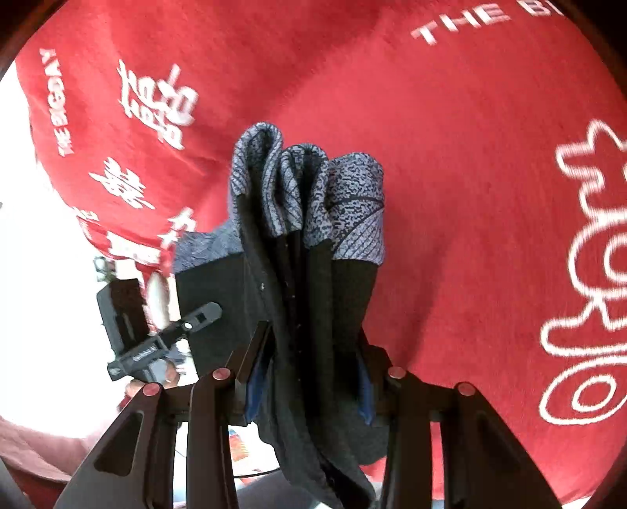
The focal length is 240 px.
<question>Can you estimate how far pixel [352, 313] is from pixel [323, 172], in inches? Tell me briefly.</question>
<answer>Straight-line distance, pixel [323, 172] to pixel [352, 313]: 2.4 inches.</answer>
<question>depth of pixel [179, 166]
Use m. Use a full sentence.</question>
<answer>From where the picture was taken, pixel [179, 166] is about 0.400 meters away.</answer>
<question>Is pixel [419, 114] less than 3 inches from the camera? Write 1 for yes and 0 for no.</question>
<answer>0</answer>
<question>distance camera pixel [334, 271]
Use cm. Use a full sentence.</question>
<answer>Seen from the camera, pixel [334, 271] lies at a depth of 9.8 centimeters.</answer>
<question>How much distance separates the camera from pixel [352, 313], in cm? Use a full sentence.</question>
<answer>Pixel [352, 313] lies at roughly 9.8 centimeters from the camera.</answer>
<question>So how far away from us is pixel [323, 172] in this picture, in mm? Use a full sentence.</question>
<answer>The camera is separated from pixel [323, 172] by 95 millimeters.</answer>
